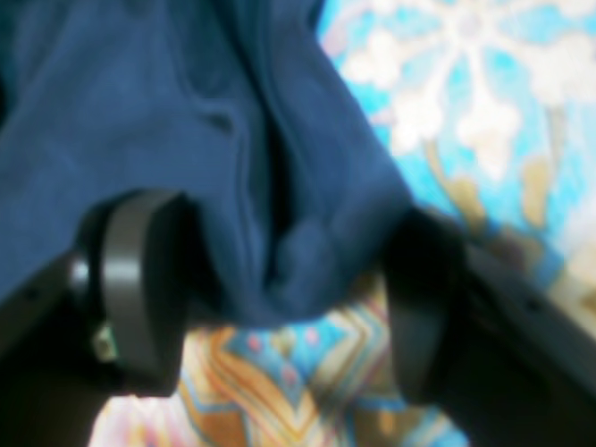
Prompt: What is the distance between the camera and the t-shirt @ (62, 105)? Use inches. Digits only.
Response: 6.1

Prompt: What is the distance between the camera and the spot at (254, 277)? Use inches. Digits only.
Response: 4.2

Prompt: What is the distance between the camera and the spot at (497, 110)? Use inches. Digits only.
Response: 4.3

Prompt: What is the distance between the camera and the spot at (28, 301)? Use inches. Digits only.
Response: 3.0

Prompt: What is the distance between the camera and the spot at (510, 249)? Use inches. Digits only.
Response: 4.2

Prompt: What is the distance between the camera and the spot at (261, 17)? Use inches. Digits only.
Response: 4.6

